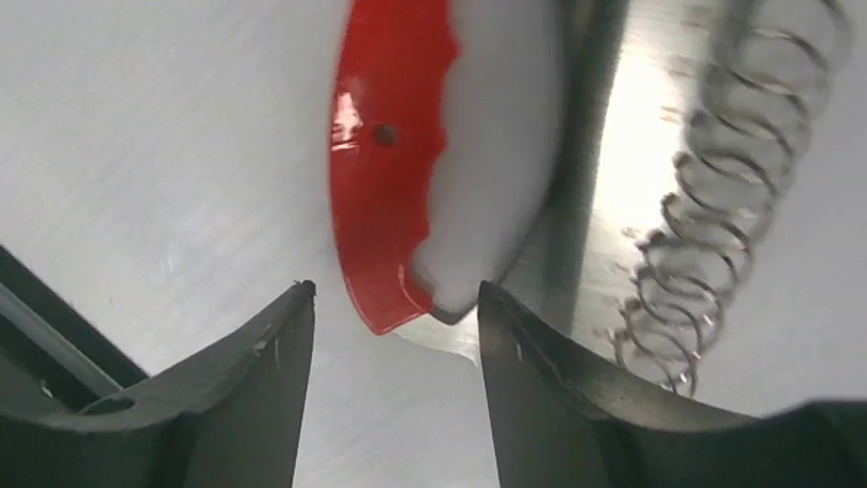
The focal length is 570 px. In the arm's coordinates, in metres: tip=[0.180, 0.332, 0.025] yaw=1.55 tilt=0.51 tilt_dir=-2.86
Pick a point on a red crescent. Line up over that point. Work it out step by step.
Red crescent: at (387, 134)
Spot straight below the gripper: (401, 276)
Offset right in the image ≈ -0.003 m
Offset up in the image ≈ 0.040 m
Image right, in the arm's axes = (cos(yaw), sin(yaw)) = (cos(1.55), sin(1.55)) = (0.021, 1.000)
Image up, in the arm's axes = (-sin(yaw), cos(yaw)) = (-1.000, 0.021)
Move = offset right * image right + offset up * image up = -0.003 * (0.021, 1.000) + 0.040 * (-1.000, 0.021) = (-0.040, -0.002) m
Goal = tip + move = (0.180, 0.332) + (-0.040, -0.002) = (0.140, 0.330) m
Length of the move = sqrt((-0.040)^2 + (-0.002)^2) = 0.040 m
Lined up before the move (within 0.02 m)? 0.040 >= 0.02, so no
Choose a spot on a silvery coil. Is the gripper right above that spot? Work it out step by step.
Silvery coil: at (721, 178)
Spot straight below the gripper: (401, 276)
Offset right in the image ≈ 0.078 m
Offset up in the image ≈ 0.032 m
Image right, in the arm's axes = (cos(yaw), sin(yaw)) = (cos(1.55), sin(1.55)) = (0.021, 1.000)
Image up, in the arm's axes = (-sin(yaw), cos(yaw)) = (-1.000, 0.021)
Move = offset right * image right + offset up * image up = 0.078 * (0.021, 1.000) + 0.032 * (-1.000, 0.021) = (-0.030, 0.079) m
Goal = tip + move = (0.180, 0.332) + (-0.030, 0.079) = (0.150, 0.411) m
Length of the move = sqrt((-0.030)^2 + 0.079^2) = 0.085 m
Lined up (within 0.02 m)? 0.085 >= 0.02, so no
